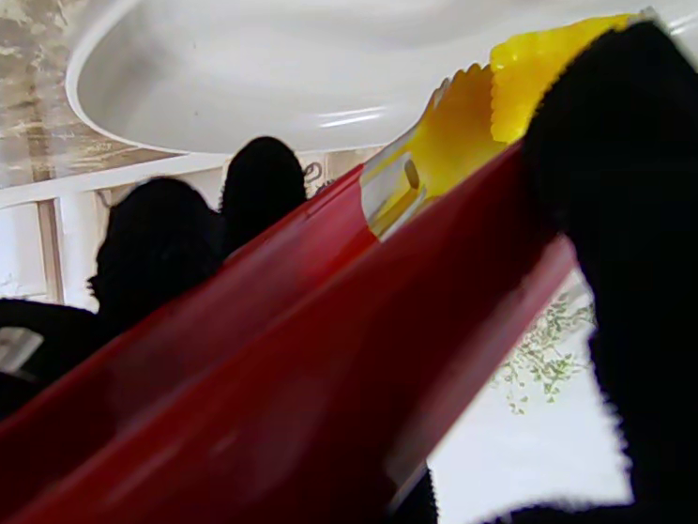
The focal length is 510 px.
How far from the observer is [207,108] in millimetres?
231

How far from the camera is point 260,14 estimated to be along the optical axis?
0.569 feet

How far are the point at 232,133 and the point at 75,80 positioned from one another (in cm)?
14.0

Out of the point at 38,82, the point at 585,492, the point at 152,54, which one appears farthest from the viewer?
the point at 585,492

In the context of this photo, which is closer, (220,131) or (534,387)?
(220,131)

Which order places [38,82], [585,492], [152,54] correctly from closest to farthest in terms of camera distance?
[152,54] < [38,82] < [585,492]

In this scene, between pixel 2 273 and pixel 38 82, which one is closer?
pixel 38 82

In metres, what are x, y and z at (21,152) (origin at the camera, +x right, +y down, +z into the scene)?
(-0.244, -0.082, 0.346)

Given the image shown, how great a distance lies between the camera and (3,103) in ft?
0.782

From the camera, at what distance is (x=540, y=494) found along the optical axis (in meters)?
0.552

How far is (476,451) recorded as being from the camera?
55.7 centimetres

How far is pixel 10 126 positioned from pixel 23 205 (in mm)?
392

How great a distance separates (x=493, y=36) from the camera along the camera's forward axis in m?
0.228

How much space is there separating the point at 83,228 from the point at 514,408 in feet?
1.752

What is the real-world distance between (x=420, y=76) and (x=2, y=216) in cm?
60.8

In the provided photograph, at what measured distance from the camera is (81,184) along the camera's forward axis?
0.544m

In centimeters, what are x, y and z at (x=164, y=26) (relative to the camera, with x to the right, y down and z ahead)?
(-6.1, -7.8, 16.2)

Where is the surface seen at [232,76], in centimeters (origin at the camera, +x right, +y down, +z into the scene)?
(-5.1, -8.1, 21.8)

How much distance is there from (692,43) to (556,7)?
6.0 centimetres

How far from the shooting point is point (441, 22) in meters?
0.206

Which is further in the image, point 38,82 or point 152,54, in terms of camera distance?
point 38,82

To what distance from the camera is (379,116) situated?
0.294 m

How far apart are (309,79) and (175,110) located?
0.064 m
